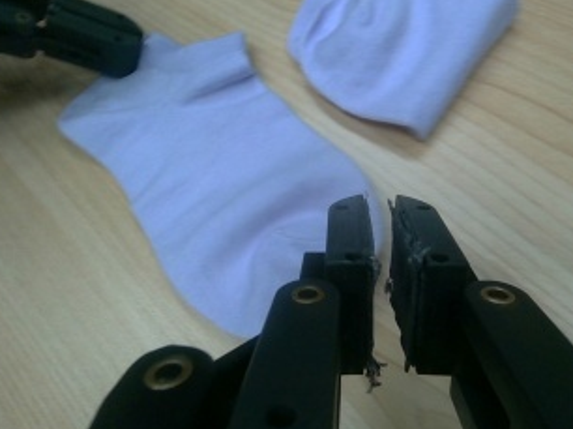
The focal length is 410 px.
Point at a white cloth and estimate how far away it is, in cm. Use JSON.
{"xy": [233, 178], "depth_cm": 17.2}
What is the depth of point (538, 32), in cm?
18.9
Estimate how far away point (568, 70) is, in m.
0.178
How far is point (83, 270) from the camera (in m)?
0.169
